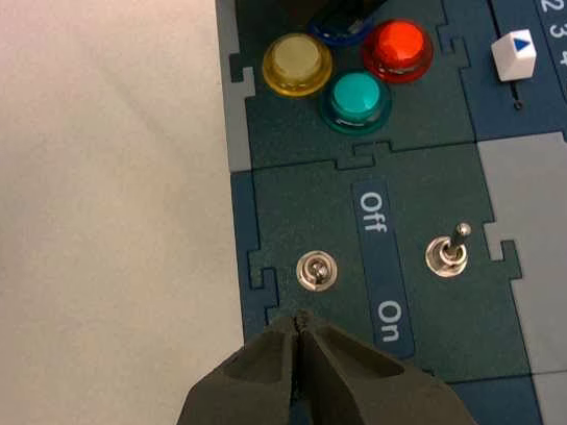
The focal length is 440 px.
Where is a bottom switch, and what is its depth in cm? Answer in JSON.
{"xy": [316, 272], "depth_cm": 18.6}
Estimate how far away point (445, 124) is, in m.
0.199
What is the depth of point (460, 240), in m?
0.169
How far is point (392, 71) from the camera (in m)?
0.204
